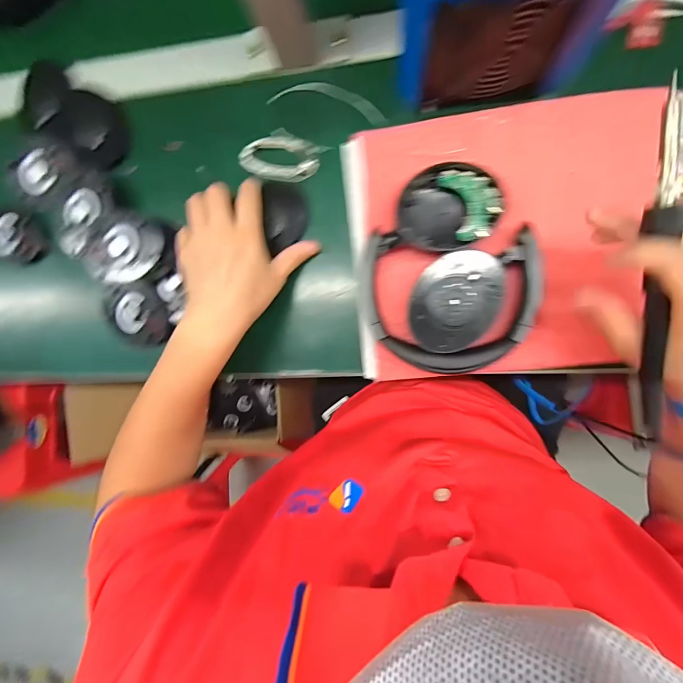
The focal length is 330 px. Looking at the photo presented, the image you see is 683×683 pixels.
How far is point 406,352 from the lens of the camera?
29.5cm

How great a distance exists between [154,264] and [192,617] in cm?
30.0

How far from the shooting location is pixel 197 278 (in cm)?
27.5

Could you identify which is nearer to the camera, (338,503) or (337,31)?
(338,503)

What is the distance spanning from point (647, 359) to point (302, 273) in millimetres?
287

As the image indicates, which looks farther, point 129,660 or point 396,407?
point 396,407

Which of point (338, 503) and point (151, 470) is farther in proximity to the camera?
point (151, 470)

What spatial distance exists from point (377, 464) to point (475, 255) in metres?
0.195

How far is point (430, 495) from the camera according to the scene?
0.252 metres

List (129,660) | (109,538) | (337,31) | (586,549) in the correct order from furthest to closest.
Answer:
(337,31), (109,538), (586,549), (129,660)

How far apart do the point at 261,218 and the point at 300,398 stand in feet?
1.820

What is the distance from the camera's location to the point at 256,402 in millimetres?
880

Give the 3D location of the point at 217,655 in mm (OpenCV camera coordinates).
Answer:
(-66, 168, 178)

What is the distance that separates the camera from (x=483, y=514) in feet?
0.780

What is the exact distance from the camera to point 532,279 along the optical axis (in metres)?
0.277

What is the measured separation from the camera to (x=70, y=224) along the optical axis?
34.6cm

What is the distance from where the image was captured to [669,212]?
0.659 feet

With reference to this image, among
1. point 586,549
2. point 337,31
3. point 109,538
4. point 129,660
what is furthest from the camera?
point 337,31

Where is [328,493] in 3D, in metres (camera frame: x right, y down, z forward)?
(-0.010, 0.123, 0.271)

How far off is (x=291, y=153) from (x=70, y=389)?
2.455ft

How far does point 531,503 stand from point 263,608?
0.200 m

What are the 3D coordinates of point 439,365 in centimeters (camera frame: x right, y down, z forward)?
(8.6, 2.1, 29.4)

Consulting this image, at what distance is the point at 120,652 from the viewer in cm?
18.5
